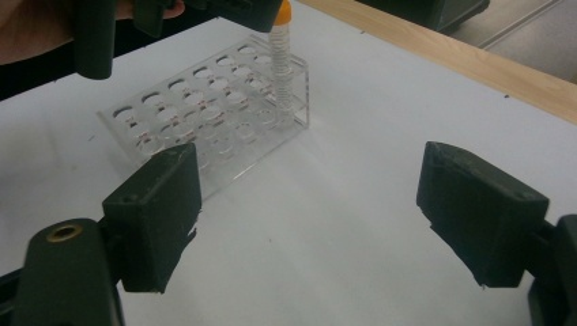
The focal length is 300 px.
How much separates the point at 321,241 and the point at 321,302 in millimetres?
43

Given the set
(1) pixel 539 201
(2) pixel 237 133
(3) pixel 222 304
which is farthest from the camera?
(2) pixel 237 133

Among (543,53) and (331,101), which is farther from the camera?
(543,53)

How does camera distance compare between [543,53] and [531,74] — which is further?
[543,53]

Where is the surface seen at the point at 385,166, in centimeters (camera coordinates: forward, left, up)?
(26.2, -8.6, -0.3)

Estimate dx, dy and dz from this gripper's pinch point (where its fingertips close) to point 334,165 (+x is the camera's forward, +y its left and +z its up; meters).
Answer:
(0.155, -0.033, 0.005)

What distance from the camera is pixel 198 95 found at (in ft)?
0.793

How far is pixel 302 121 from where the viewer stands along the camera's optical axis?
299mm

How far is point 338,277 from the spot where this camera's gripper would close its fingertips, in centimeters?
12.0

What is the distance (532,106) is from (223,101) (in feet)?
0.987

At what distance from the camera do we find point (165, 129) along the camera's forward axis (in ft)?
0.702

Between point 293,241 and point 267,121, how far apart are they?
0.105 meters

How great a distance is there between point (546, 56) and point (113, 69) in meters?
1.952

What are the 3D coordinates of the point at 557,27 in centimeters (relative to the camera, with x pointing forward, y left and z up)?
(166.5, -151.9, 76.4)

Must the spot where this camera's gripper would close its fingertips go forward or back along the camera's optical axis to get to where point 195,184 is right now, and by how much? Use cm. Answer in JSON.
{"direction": "back", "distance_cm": 2.0}

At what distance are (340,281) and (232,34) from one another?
379mm

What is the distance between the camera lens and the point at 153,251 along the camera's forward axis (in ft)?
0.227

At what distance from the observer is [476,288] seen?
0.192 metres

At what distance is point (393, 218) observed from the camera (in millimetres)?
229

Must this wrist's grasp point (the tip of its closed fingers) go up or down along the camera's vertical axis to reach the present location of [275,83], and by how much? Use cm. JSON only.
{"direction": "up", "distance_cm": 7.2}

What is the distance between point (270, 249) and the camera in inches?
8.71

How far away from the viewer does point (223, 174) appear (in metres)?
0.259

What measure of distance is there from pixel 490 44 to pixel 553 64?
0.987 ft

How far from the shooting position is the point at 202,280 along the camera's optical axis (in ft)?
0.688

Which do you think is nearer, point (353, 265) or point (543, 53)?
point (353, 265)

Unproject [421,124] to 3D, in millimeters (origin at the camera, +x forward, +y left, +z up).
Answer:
(291, -131, 38)

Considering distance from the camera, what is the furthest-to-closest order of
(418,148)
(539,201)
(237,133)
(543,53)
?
(543,53) → (418,148) → (237,133) → (539,201)
